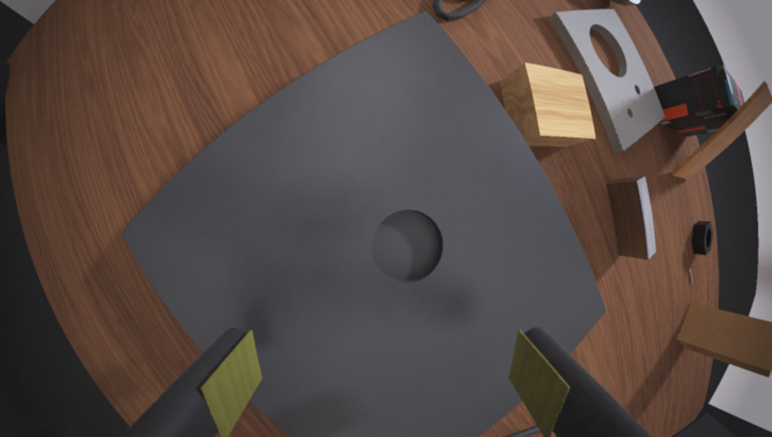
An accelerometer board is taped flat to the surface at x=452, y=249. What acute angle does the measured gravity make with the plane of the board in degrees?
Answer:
90°
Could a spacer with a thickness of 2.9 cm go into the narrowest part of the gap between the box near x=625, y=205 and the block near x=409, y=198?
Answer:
yes
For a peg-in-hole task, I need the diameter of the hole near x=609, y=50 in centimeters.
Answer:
5.4 cm
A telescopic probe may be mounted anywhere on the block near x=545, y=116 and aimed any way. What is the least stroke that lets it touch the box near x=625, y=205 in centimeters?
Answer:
5.2 cm
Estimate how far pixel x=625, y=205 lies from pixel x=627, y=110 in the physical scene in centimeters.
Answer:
9.1 cm
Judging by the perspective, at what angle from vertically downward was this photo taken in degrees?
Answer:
10°
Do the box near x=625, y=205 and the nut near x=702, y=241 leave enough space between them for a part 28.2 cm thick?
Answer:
no
